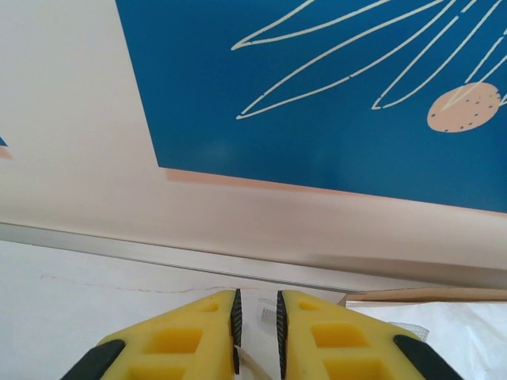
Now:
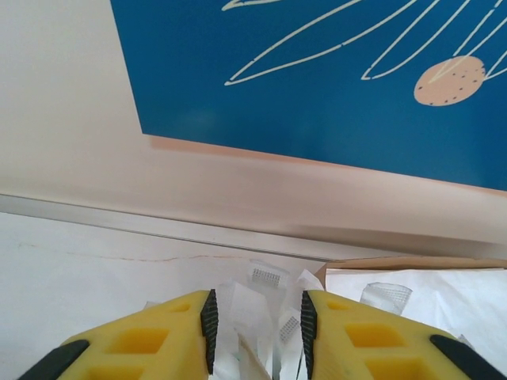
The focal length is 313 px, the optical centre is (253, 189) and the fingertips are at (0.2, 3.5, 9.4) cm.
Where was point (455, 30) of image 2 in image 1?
[465, 58]
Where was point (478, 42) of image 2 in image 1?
[490, 68]
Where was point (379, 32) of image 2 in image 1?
[386, 63]
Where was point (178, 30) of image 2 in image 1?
[191, 69]
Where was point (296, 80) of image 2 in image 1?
[307, 112]
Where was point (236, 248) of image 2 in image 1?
[254, 278]
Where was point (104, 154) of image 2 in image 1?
[123, 187]
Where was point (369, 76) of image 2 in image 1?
[379, 105]
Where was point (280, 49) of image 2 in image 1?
[289, 83]
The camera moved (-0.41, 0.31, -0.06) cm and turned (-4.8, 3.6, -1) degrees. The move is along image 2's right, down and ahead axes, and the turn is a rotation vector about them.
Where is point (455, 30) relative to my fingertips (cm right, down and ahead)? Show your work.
In image 1: (465, 58)
Lens distortion: small
Corrected for the turn = (465, 58) rotated by (4.8, -3.6, 1) degrees = (447, 36)
Shift in x = 447 - 455 = -8 px, too small to triangulate
Depth ≈ 15.2 cm
Right of the camera ≈ 10.0 cm
Down from the camera ≈ -7.8 cm
Offset = (right, down, depth) - fingertips = (10.0, -7.8, 15.2) - (0.2, 3.5, 9.4) = (9.8, -11.3, 5.8) cm
Between the fingers? no
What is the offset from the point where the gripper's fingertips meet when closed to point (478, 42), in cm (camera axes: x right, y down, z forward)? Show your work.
In image 1: (490, 68)
Lens distortion: small
Corrected for the turn = (490, 68) rotated by (4.8, -3.6, 1) degrees = (470, 47)
Shift in x = 470 - 478 = -8 px, too small to triangulate
Depth ≈ 15.6 cm
Right of the camera ≈ 11.4 cm
Down from the camera ≈ -7.4 cm
Offset = (right, down, depth) - fingertips = (11.4, -7.4, 15.6) - (0.2, 3.5, 9.4) = (11.2, -10.9, 6.2) cm
Between the fingers? no
